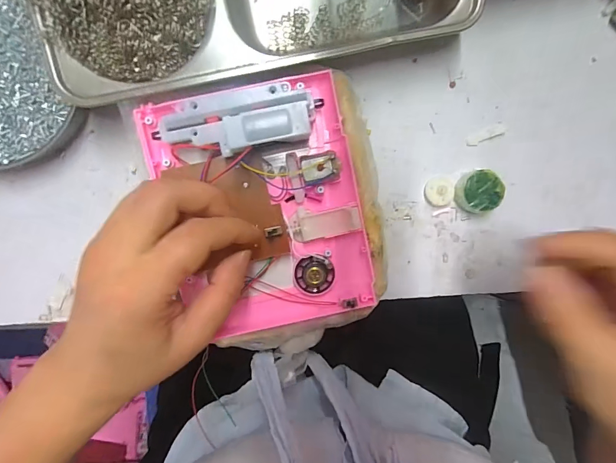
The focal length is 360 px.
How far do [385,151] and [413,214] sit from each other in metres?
0.056

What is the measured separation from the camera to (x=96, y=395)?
0.187 metres

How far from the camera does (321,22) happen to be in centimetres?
26.7

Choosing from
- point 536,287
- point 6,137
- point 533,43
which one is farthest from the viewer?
point 533,43

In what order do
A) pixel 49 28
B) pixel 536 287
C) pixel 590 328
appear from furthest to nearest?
pixel 49 28
pixel 536 287
pixel 590 328

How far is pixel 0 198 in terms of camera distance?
0.919 ft

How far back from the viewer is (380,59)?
0.280 m

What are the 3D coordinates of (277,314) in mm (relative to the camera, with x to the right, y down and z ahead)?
(-23, 61, 264)

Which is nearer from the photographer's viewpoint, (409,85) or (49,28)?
(49,28)

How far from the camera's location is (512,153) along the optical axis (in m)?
0.292

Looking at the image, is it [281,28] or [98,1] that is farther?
[281,28]

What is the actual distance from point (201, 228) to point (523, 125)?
263 millimetres

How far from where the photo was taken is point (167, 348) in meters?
0.191

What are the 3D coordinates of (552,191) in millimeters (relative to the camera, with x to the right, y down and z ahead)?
(199, -33, 294)

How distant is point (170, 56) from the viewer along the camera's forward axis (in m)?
0.236

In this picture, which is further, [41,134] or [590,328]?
[41,134]

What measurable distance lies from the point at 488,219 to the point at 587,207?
3.27 inches

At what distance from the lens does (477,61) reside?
11.11 inches

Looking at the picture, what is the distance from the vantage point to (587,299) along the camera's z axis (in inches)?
7.16

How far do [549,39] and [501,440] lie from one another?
0.628 metres

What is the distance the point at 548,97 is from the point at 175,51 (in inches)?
11.16

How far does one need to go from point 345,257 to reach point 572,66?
0.236m

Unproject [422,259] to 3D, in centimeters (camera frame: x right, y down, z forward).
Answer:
(9.4, 2.3, 29.9)
